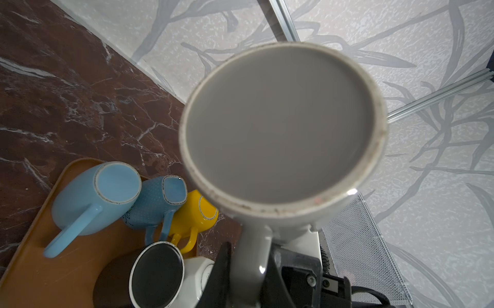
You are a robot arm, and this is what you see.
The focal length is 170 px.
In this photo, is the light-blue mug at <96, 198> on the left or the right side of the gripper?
left
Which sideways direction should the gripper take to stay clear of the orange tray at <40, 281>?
right
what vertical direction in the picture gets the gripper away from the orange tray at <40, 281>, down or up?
up
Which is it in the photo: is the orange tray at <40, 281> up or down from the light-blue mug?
down
